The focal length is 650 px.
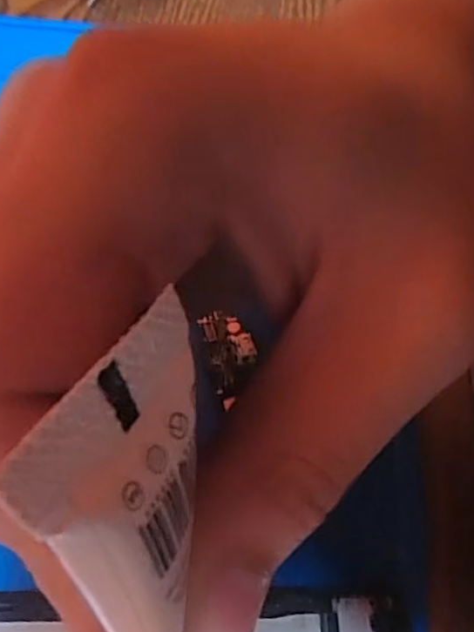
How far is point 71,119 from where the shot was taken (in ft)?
0.339

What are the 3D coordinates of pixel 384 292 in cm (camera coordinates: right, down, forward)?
(2.2, -0.3, 9.9)

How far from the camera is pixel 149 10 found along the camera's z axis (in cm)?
33.2

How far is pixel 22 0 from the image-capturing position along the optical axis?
1.076 feet

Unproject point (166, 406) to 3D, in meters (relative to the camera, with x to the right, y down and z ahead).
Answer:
(-0.008, 0.010, 0.072)

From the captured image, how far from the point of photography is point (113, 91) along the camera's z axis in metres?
0.103

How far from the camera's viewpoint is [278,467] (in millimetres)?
92

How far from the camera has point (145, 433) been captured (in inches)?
2.73

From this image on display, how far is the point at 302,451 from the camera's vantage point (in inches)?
3.65

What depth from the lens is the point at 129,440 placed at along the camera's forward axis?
0.067 meters

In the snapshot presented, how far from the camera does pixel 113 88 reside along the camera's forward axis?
103 millimetres
